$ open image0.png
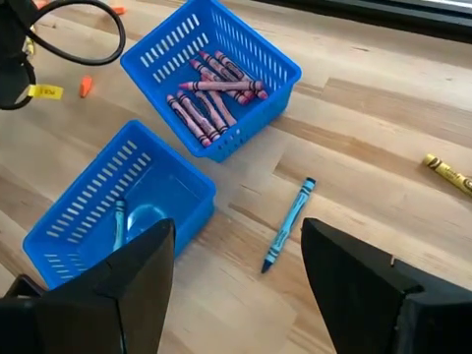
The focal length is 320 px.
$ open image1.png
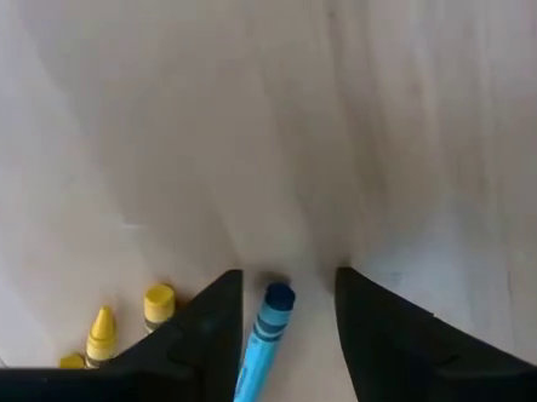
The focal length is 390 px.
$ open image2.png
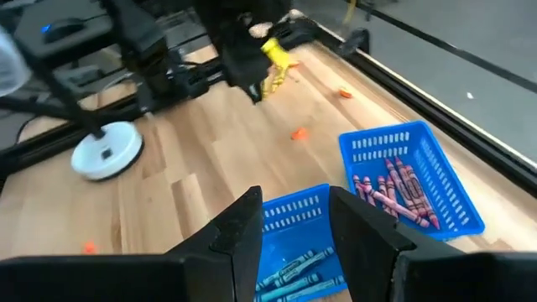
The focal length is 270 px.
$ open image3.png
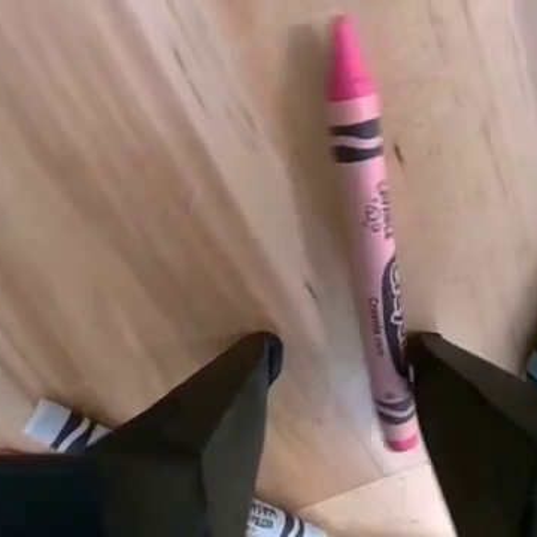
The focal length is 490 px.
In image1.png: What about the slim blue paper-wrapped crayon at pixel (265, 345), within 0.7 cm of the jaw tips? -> no
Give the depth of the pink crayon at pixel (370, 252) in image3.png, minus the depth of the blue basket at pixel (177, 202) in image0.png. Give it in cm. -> -22.2 cm
